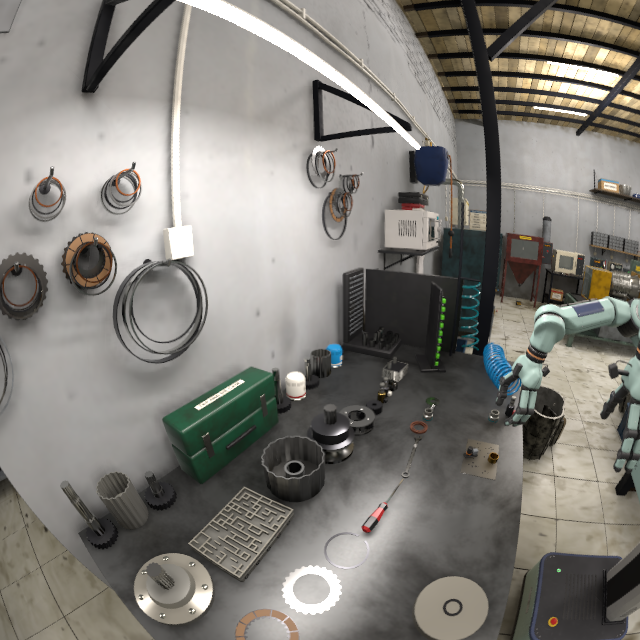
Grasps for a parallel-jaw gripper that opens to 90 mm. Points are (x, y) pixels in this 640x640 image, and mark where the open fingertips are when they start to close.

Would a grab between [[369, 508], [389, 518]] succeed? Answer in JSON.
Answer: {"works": true}

